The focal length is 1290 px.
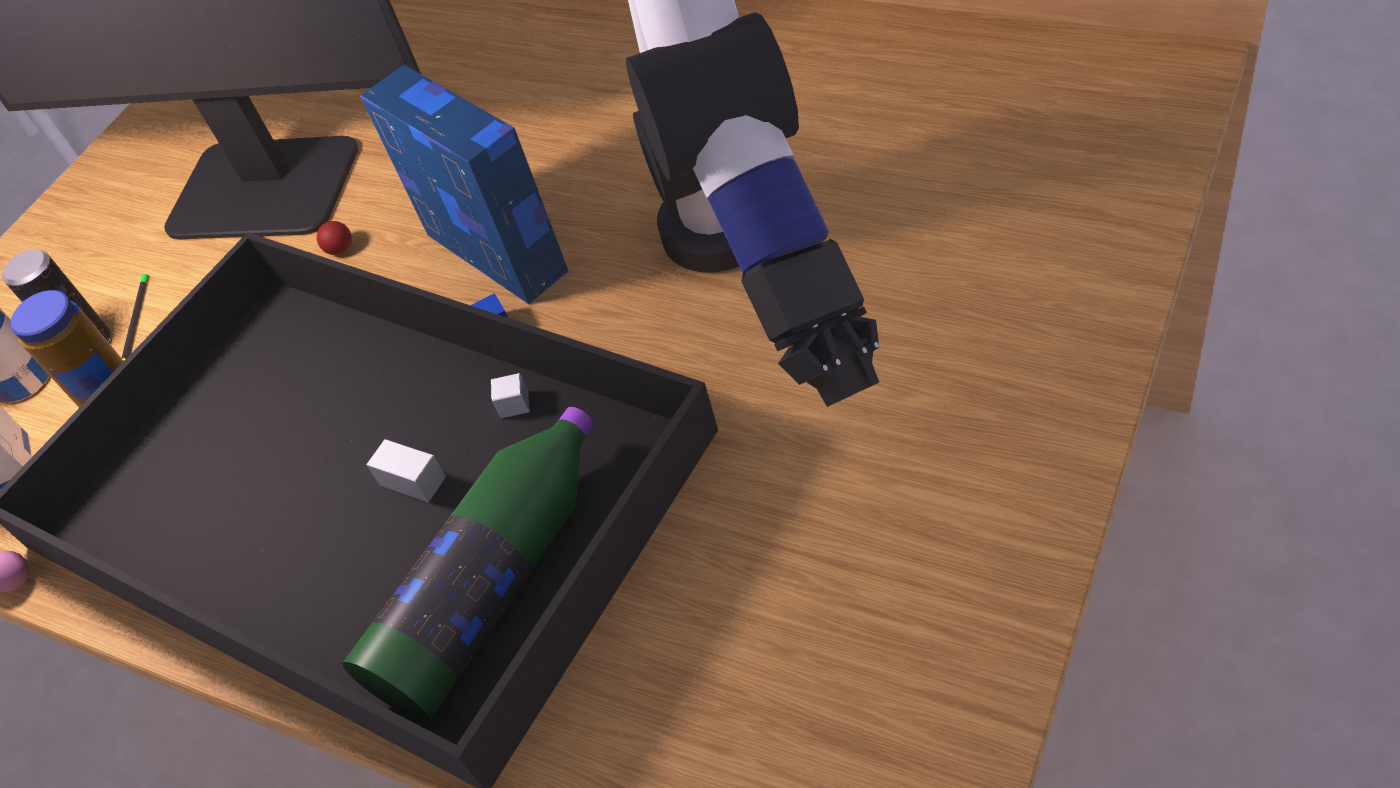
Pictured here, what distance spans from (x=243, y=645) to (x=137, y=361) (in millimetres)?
410

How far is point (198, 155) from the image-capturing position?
5.530ft

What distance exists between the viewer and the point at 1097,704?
1734mm

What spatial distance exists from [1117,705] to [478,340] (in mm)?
999

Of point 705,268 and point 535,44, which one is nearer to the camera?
point 705,268

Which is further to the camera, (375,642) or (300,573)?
(300,573)

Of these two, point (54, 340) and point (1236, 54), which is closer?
point (54, 340)

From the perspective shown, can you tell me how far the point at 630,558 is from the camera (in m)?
1.17

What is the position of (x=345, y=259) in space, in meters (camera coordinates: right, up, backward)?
(-0.415, 0.157, -1.506)

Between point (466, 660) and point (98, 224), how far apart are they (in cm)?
89.4

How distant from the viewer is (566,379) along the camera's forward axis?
1.31m

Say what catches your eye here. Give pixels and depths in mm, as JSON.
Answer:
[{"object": "box", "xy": [406, 470], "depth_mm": 1238}]

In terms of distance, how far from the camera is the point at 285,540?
4.137 ft

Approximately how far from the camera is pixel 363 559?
4.035 ft

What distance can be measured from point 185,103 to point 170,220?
0.837ft

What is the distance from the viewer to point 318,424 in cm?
134.8

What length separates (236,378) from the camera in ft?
4.63

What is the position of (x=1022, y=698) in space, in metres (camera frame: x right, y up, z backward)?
(0.258, -0.244, -1.030)
